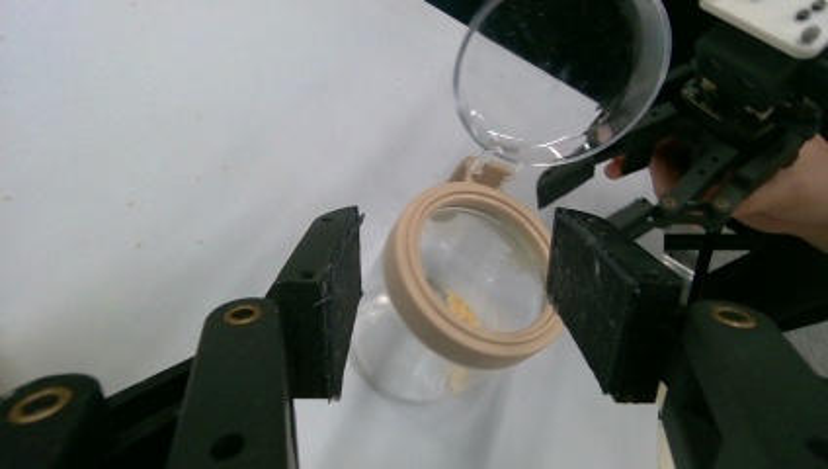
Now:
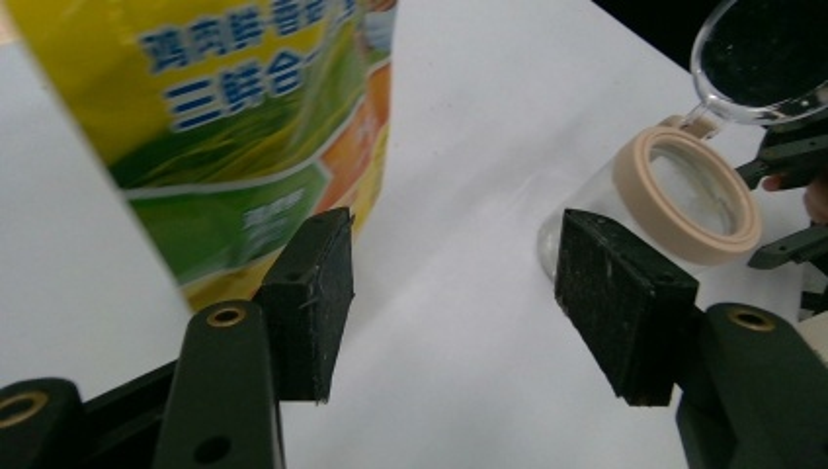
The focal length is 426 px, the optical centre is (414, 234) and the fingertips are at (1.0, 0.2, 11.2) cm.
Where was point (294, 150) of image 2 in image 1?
out of view
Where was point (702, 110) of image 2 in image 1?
[489, 156]
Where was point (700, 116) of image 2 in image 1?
[487, 163]
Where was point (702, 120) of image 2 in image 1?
[491, 167]
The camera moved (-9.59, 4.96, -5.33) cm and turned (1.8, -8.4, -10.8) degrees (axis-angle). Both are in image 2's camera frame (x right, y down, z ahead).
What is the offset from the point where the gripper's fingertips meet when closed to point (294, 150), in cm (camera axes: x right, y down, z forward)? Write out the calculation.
Match in image 1: out of view, so can't triangulate
Depth by eye ≈ 13.2 cm
Right of the camera = (x − centre x) × depth ÷ focal length = (294 − 414) × 13.2 ÷ 426 = -3.7 cm
Down from the camera = (y − centre y) × depth ÷ focal length = (150 − 234) × 13.2 ÷ 426 = -2.6 cm
Offset = (right, down, depth) − fingertips = (-3.7, -2.6, 13.2) − (1.0, 0.2, 11.2) = (-4.7, -2.8, 2.0) cm
Between the fingers? no
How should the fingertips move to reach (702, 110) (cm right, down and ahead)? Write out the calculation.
Match in image 1: (489, 156)
Lens distortion: small
Corrected for the turn = (489, 156) rotated by (-1.8, 8.4, 10.8) degrees = (567, 189)
Parallax in x = 567 − 702 = -135 px
Pixels from centre = 567 − 414 = 153 px
Depth = (focal length × move right − pixels from centre × move ahead) ÷ parallax = (426 × (-9.59) − 153 × (-5.33)) ÷ (-135) = (-4085.34 − (-815.49)) ÷ (-135) = -3269.85 ÷ (-135) = 24.2 cm
Right of the camera ≈ 16.5 cm
Down from the camera ≈ -7.2 cm
Offset = (right, down, depth) − fingertips = (16.5, -7.2, 24.2) − (1.0, 0.2, 11.2) = (15.5, -7.4, 13.0) cm
Between the fingers? no
